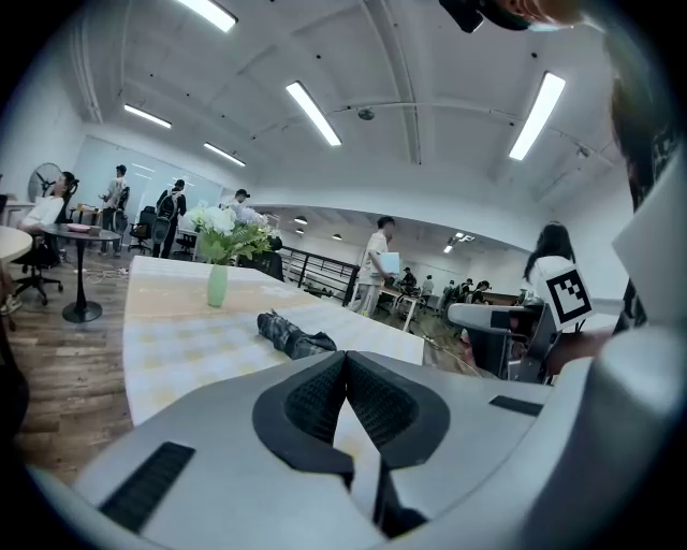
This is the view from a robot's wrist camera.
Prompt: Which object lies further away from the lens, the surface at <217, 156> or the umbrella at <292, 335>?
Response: the surface at <217, 156>

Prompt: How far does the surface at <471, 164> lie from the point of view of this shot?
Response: 8.7 feet

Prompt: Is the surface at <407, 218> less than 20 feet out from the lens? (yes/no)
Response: yes

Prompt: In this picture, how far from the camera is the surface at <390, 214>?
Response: 11.7 feet

